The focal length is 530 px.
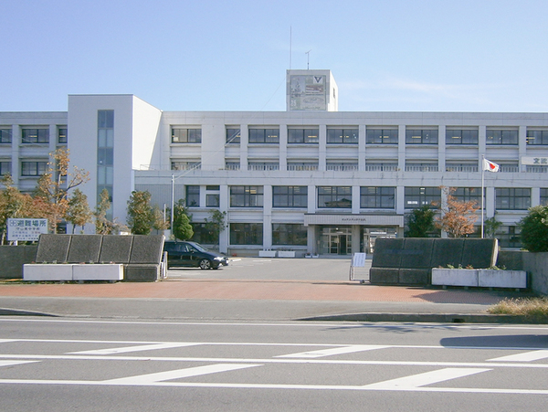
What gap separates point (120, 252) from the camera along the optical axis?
22531 millimetres

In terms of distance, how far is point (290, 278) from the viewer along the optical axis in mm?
26172

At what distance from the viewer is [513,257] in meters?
20.1

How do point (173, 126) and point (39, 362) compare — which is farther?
point (173, 126)

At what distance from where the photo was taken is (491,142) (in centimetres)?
6097

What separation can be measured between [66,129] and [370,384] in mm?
60029

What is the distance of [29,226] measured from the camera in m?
24.4

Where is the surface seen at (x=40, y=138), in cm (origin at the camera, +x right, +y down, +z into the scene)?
(-2696, -781, 6103)

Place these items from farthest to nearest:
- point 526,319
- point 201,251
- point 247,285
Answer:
1. point 201,251
2. point 247,285
3. point 526,319

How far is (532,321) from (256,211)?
1760 inches

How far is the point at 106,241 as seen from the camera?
892 inches

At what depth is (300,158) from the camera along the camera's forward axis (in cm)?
6153

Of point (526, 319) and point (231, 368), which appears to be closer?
point (231, 368)

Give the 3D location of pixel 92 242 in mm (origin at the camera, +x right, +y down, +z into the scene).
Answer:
(-7775, 1567, 22656)

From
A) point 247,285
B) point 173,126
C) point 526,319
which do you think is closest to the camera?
point 526,319

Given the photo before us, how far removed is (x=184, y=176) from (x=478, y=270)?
40888 millimetres

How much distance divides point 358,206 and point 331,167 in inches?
276

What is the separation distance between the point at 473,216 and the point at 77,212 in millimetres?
35846

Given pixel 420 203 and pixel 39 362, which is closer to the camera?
pixel 39 362

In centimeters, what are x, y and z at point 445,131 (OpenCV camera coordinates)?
(1968, -861, 6072)

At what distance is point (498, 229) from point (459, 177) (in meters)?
6.81

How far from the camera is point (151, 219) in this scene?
50.0 metres

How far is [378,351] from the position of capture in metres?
9.78
